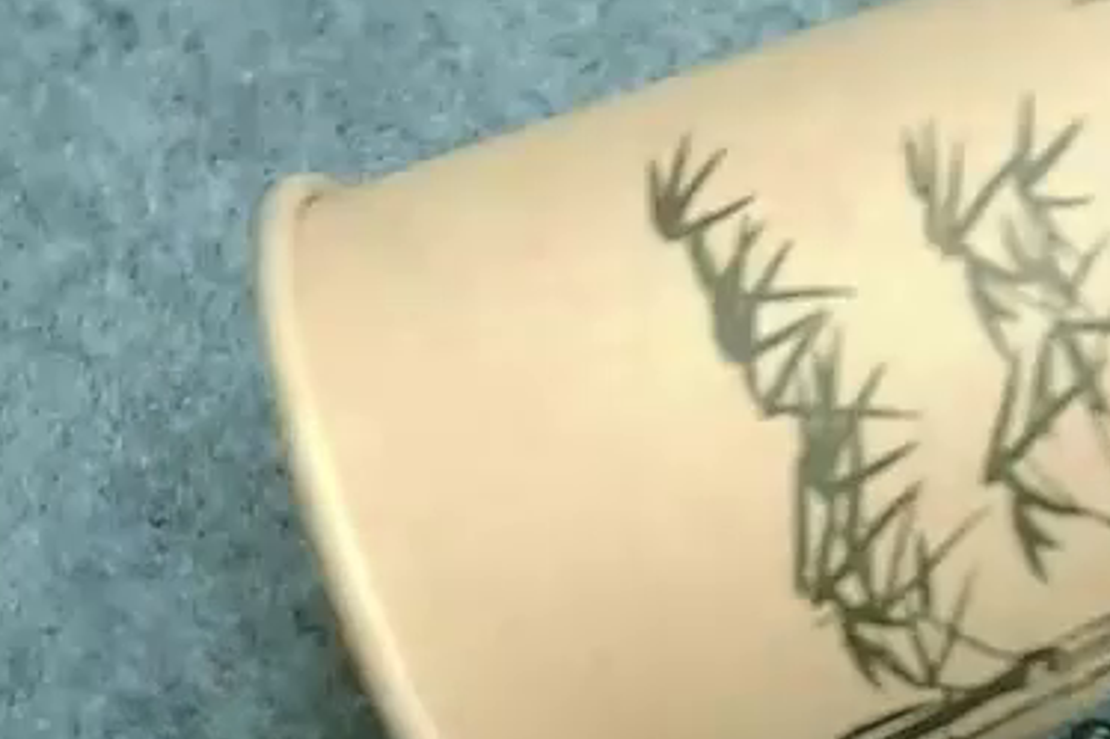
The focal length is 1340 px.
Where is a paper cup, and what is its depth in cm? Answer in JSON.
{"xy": [874, 408], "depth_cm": 8.5}
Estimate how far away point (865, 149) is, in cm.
8.8
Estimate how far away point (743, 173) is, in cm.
8.9
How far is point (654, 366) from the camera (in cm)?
8.6
